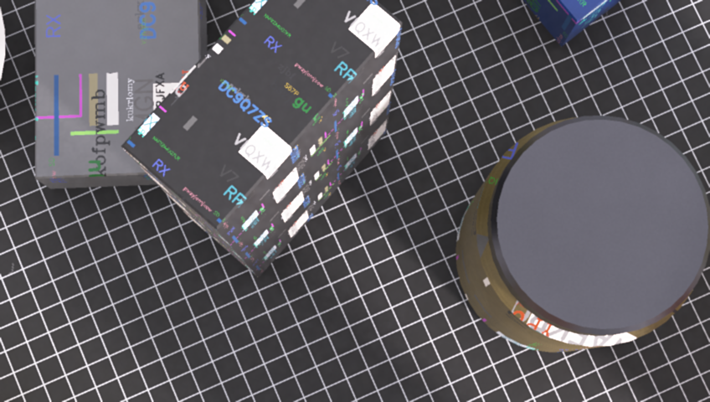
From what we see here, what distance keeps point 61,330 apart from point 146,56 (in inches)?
5.06

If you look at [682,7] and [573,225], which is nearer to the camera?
[573,225]

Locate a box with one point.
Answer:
[273, 120]

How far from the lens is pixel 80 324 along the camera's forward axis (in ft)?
1.80

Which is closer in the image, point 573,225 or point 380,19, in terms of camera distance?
point 380,19

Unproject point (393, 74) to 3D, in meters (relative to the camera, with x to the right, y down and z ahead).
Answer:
(0.014, -0.047, 0.451)

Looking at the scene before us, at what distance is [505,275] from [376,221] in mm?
127

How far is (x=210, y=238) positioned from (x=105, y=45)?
3.84 inches

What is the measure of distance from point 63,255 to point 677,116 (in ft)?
0.95

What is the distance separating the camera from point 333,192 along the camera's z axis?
0.56 meters

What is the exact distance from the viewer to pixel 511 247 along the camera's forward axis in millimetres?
438

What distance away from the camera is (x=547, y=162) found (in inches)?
17.43

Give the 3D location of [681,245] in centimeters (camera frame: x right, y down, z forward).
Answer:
(11.7, 1.6, 43.8)

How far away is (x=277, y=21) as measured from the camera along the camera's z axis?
389 mm

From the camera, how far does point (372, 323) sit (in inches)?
21.60

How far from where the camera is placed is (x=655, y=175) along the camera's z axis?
0.44 metres

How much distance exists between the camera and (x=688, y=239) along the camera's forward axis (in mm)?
439

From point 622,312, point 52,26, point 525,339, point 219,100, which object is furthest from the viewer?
point 52,26
